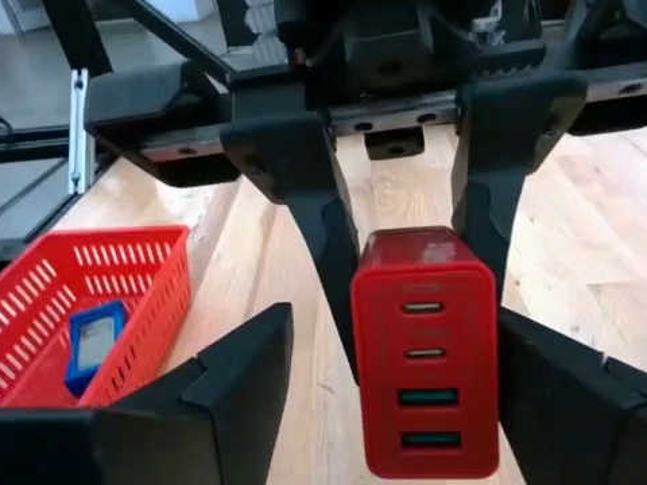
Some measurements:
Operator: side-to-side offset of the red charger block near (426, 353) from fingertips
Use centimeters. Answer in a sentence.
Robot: It comes to 0.7 centimetres to the right.
